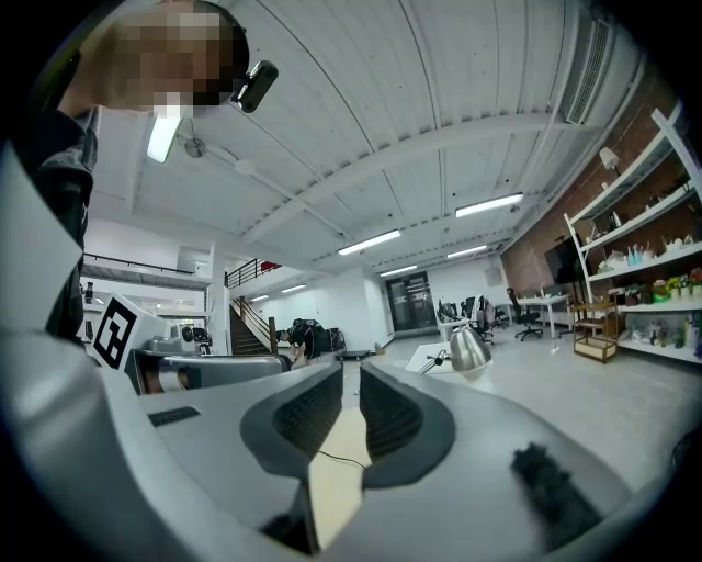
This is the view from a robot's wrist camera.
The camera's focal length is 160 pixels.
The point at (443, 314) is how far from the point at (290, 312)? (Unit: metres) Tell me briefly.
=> Around 4.55 meters.
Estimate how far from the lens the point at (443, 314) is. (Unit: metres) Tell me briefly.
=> Close to 3.35 meters.
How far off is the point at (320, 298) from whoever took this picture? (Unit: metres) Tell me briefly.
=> Somewhere near 5.00 meters.
